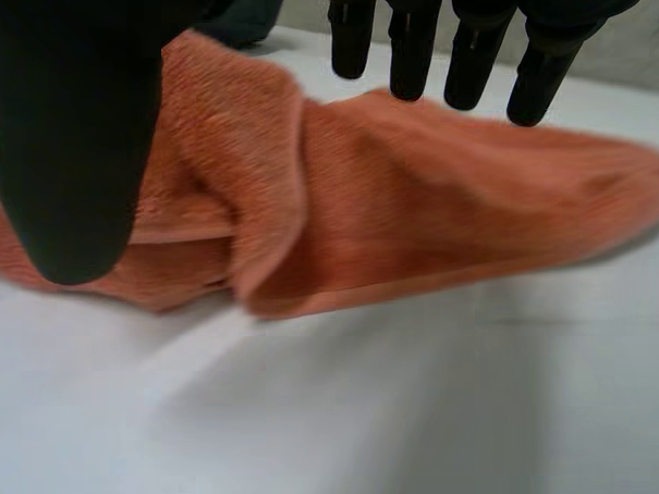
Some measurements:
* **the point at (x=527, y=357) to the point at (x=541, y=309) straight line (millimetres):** 32
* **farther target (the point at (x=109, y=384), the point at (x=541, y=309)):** point at (x=541, y=309)
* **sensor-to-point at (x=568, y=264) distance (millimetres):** 221
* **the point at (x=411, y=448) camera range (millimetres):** 140
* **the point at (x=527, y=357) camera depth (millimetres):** 172
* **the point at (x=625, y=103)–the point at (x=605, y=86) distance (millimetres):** 84
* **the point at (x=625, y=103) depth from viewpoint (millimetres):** 473
